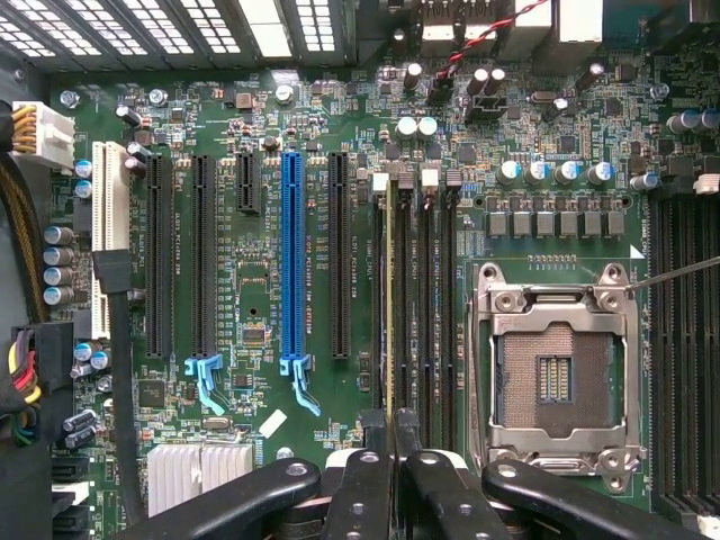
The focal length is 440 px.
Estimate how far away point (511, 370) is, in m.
0.197
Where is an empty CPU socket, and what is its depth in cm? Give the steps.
Location: (557, 376)
Edge pixels: (479, 380), (638, 373)
Span in pixels = √((638 − 479)² + (380 − 373)²) = 159 px
True span ≈ 7.1 cm
Distance = focal length × true span ÷ span in pixels = 440 × 7.1 ÷ 159 = 19.6 cm
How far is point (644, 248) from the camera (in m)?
0.199
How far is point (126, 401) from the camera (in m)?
0.197
